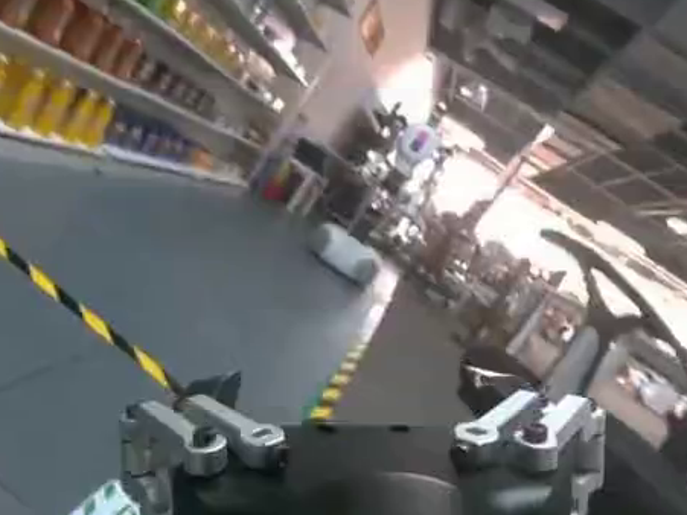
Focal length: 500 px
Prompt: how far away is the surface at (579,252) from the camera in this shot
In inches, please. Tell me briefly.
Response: I'd say 30.4 inches.

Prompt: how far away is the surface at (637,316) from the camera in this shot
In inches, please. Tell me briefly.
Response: I'd say 27.8 inches.

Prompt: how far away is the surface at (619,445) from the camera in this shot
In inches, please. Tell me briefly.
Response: I'd say 29.5 inches.

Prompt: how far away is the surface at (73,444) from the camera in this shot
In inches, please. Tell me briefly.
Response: I'd say 33.1 inches.

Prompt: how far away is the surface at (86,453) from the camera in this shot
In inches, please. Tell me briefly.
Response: I'd say 33.1 inches.

